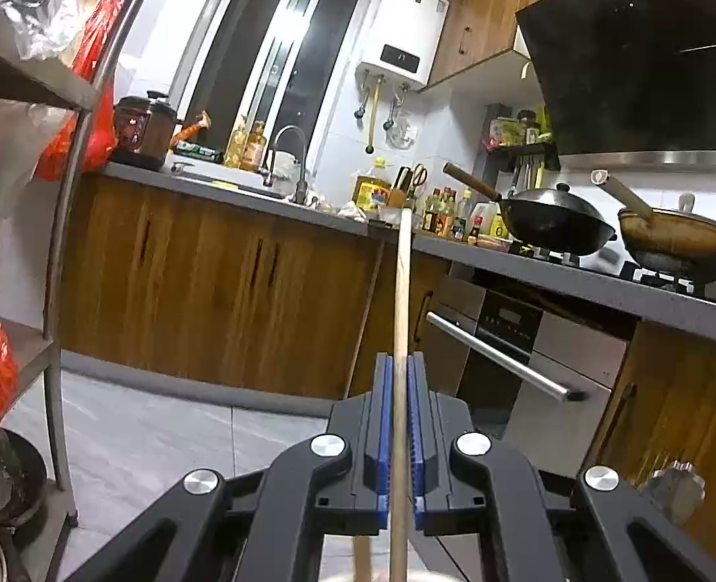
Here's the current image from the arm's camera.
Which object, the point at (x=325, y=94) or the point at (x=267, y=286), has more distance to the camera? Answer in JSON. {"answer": "point at (x=325, y=94)"}
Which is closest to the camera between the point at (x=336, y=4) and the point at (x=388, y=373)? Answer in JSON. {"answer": "point at (x=388, y=373)"}
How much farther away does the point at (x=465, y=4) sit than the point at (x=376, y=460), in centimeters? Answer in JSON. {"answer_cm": 144}
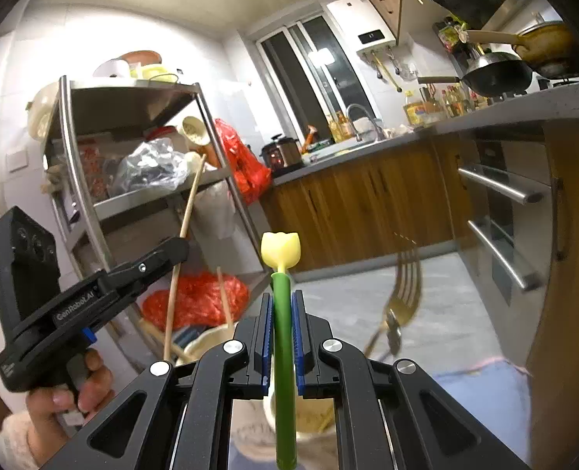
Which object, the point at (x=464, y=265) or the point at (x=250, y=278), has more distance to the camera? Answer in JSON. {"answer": "point at (x=464, y=265)"}
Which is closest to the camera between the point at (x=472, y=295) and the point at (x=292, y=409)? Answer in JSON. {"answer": "point at (x=292, y=409)"}
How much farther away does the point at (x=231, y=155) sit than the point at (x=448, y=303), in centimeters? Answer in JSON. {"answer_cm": 38}
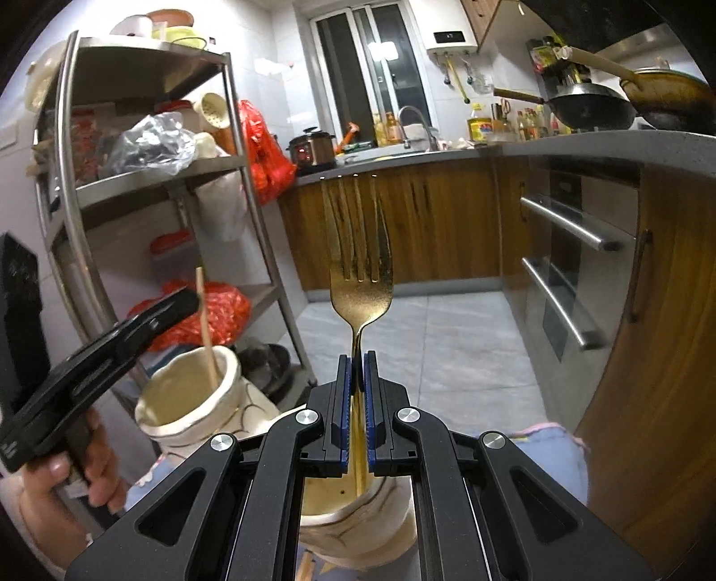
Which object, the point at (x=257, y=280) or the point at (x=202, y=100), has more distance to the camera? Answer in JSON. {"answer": "point at (x=257, y=280)"}
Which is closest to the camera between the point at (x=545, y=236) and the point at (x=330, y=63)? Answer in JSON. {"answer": "point at (x=545, y=236)"}
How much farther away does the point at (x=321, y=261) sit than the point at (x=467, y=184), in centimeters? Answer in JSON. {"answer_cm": 41}
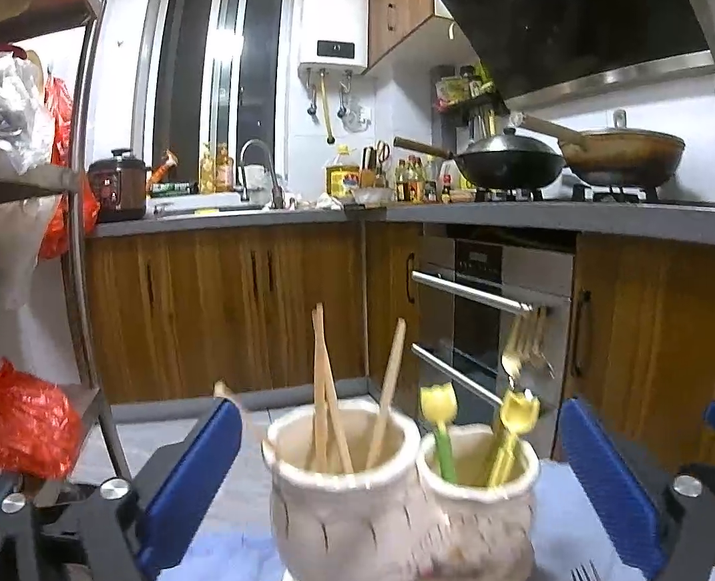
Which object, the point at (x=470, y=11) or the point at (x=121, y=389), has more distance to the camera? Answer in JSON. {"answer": "point at (x=121, y=389)"}
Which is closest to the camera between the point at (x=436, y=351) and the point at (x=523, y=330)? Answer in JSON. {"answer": "point at (x=523, y=330)"}
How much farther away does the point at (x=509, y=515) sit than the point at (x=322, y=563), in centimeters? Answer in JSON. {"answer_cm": 3}
